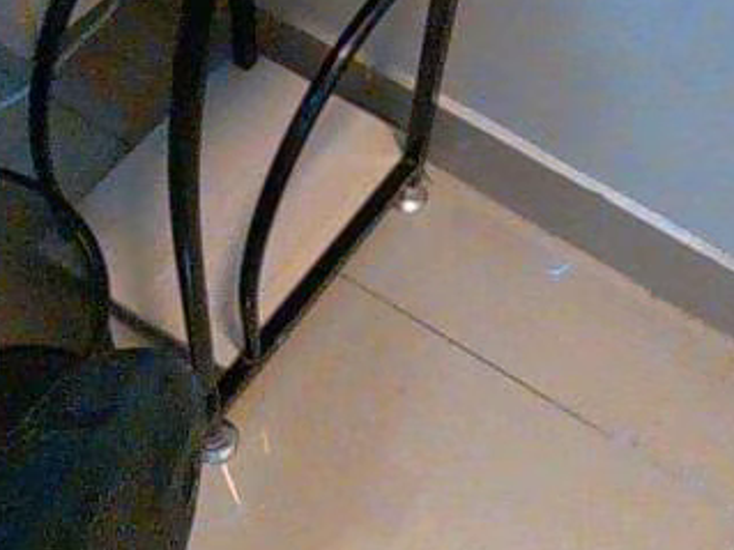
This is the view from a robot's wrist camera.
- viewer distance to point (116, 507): 7 cm
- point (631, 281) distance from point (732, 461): 22 cm
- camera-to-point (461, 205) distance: 104 cm
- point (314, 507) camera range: 86 cm
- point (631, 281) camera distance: 100 cm
